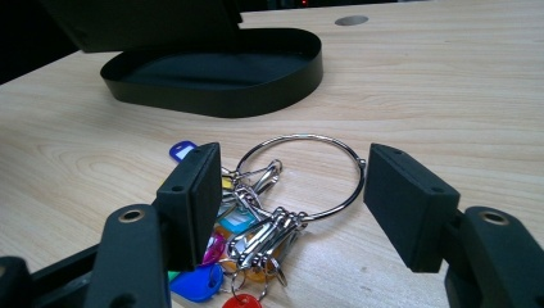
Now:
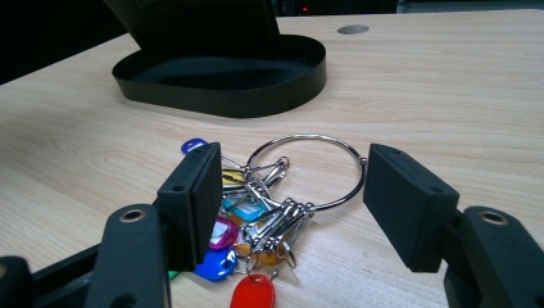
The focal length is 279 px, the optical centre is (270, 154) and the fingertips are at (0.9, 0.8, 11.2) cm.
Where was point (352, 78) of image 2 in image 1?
[350, 72]
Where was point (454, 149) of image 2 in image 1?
[461, 147]
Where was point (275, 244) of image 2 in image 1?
[263, 260]
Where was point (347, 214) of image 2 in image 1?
[344, 224]
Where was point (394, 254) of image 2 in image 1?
[395, 268]
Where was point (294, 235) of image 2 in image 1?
[286, 248]
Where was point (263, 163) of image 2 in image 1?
[254, 167]
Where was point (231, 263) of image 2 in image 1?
[216, 281]
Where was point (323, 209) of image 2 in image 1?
[318, 219]
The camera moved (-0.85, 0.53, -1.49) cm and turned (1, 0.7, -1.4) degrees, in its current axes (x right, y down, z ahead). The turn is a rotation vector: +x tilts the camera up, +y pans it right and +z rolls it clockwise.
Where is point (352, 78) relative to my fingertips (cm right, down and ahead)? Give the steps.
Same point in image 1: (350, 72)
Lens distortion: small
Corrected for the turn = (350, 72) rotated by (-1, -0.7, 1.4) degrees = (348, 79)
Shift in x = 348 − 352 = -4 px, too small to triangulate
Estimated depth ≈ 30.8 cm
Right of the camera = (x − centre x) × depth / focal length = (352 − 270) × 30.8 / 279 = 9.1 cm
Down from the camera = (y − centre y) × depth / focal length = (78 − 154) × 30.8 / 279 = -8.4 cm
From the fingertips = (right, down, depth) − fingertips = (9.1, -8.4, 30.8) − (0.9, 0.8, 11.2) = (8.2, -9.2, 19.6) cm
Between the fingers? no
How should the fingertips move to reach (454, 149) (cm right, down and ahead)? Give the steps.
Same point in image 1: (461, 147)
Lens distortion: small
Corrected for the turn = (461, 147) rotated by (-1, -0.7, 1.4) degrees = (456, 156)
Shift in y = 156 − 149 = 7 px, too small to triangulate
Estimated depth ≈ 19.9 cm
Right of the camera = (x − centre x) × depth / focal length = (454 − 270) × 19.9 / 279 = 13.1 cm
Down from the camera = (y − centre y) × depth / focal length = (149 − 154) × 19.9 / 279 = -0.4 cm
From the fingertips = (right, down, depth) − fingertips = (13.1, -0.4, 19.9) − (0.9, 0.8, 11.2) = (12.2, -1.2, 8.7) cm
Between the fingers? no
